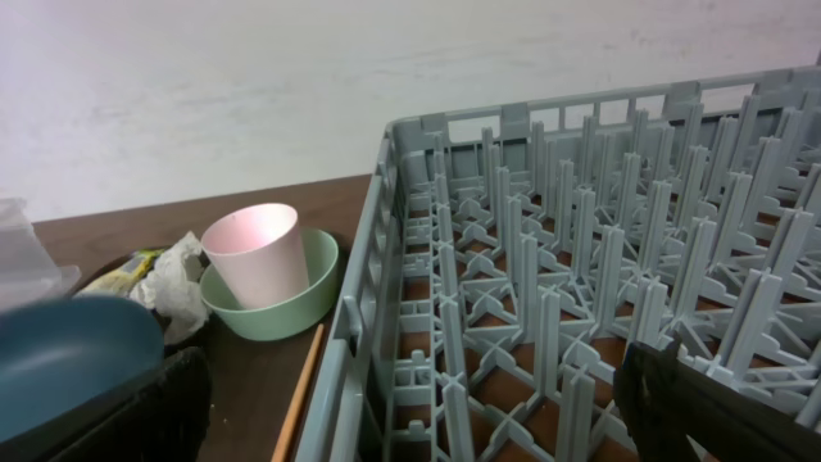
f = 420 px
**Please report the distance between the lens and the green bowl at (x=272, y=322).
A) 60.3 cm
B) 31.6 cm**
B

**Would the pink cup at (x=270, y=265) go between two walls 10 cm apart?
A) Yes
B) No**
A

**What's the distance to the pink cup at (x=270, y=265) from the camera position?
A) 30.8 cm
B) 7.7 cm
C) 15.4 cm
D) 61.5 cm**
A

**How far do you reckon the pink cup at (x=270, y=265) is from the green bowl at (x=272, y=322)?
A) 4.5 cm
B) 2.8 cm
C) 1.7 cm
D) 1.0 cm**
A

